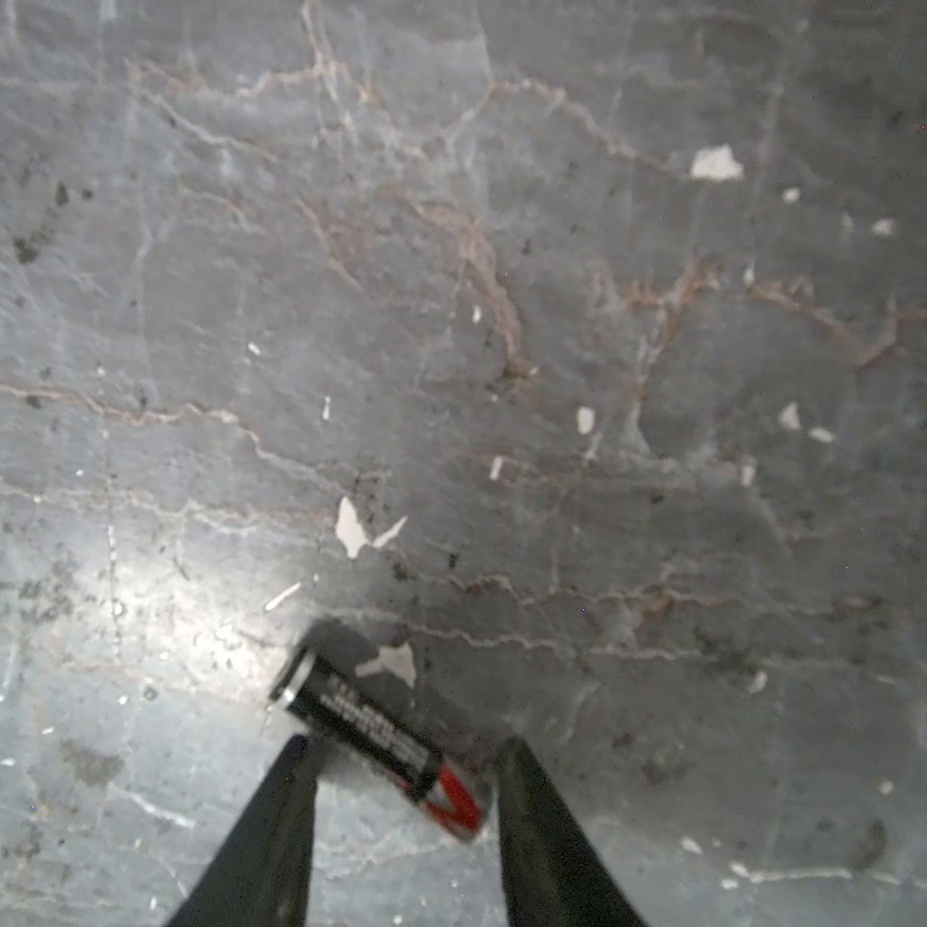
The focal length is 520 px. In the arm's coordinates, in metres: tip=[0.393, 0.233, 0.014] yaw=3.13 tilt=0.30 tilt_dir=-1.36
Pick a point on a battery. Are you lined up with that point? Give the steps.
Battery: pixel (317, 693)
Going straight down, the gripper lands at: (401, 761)
Offset right in the image ≈ -0.015 m
Offset up in the image ≈ 0.013 m
Image right, in the arm's axes = (cos(yaw), sin(yaw)) = (cos(3.13), sin(3.13)) = (-1.000, 0.012)
Image up, in the arm's axes = (-sin(yaw), cos(yaw)) = (-0.012, -1.000)
Move = offset right * image right + offset up * image up = -0.015 * (-1.000, 0.012) + 0.013 * (-0.012, -1.000) = (0.015, -0.013) m
Goal = tip + move = (0.393, 0.233) + (0.015, -0.013) = (0.408, 0.220) m
Length of the move = sqrt(0.015^2 + (-0.013)^2) = 0.01985 m
Lined up (within 0.02 m)? 0.01985 < 0.02, so yes
